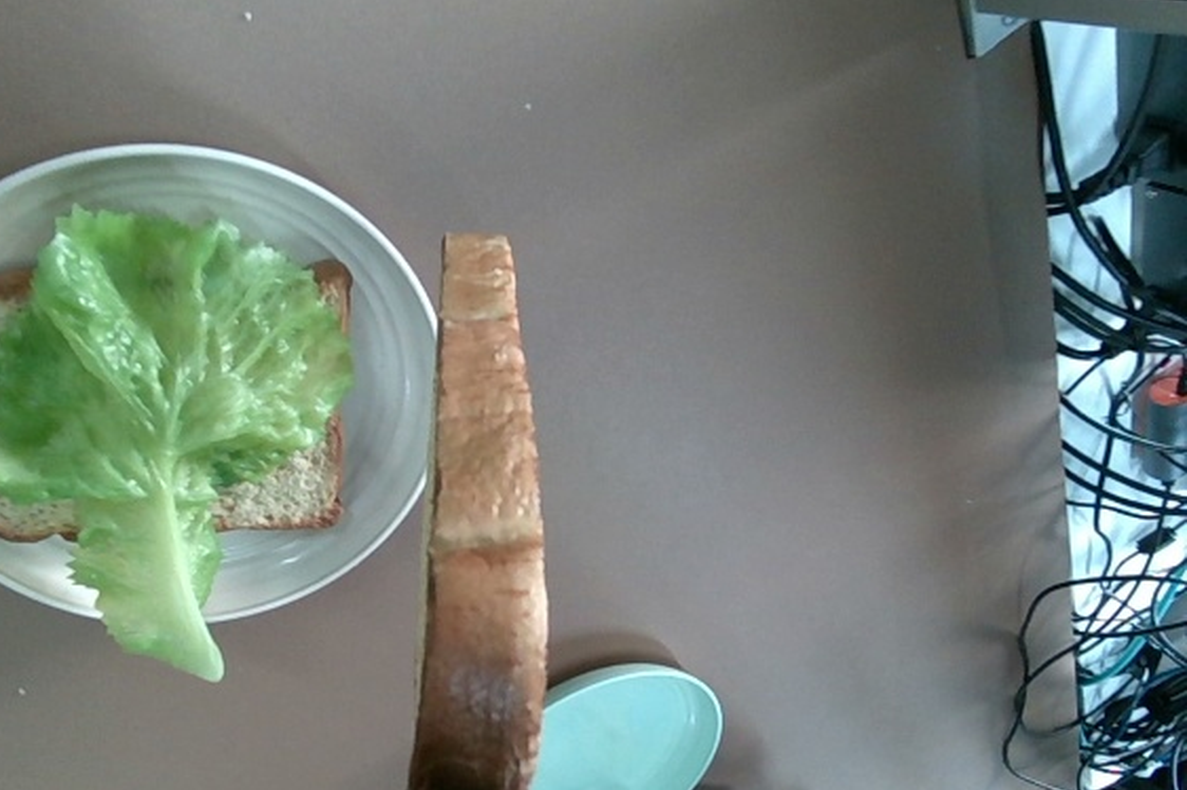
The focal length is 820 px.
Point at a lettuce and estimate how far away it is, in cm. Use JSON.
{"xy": [176, 358], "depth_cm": 27.5}
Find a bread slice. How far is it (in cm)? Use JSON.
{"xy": [484, 636], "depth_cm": 11.5}
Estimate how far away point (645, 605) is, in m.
0.510
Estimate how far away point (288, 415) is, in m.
0.304
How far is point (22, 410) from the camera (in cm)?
26.8
